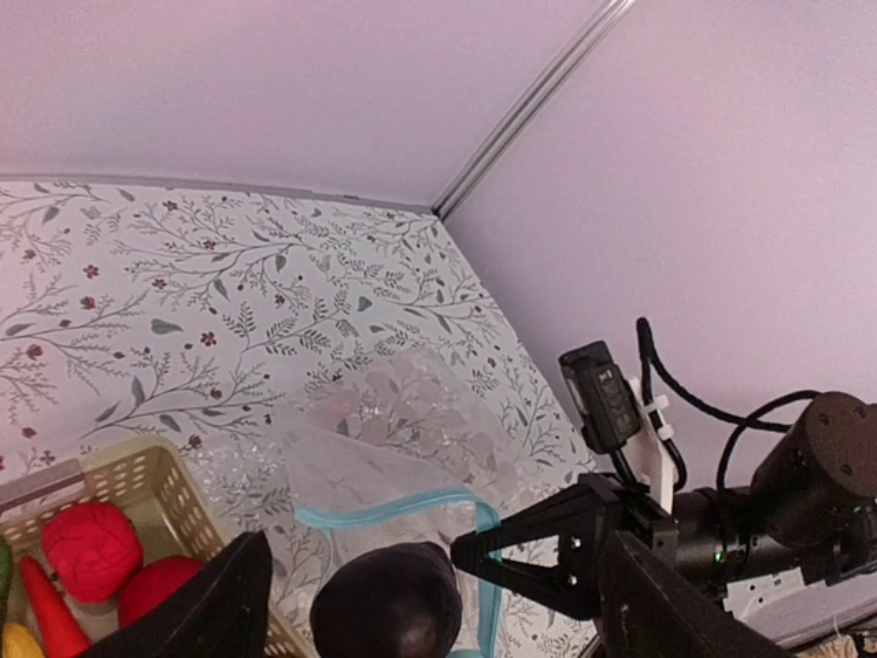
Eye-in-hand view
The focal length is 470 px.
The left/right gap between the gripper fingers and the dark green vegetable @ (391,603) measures 2.0 centimeters to the left.
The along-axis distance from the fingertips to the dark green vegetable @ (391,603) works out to 5.2 centimeters.
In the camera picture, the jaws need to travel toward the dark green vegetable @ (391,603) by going down.
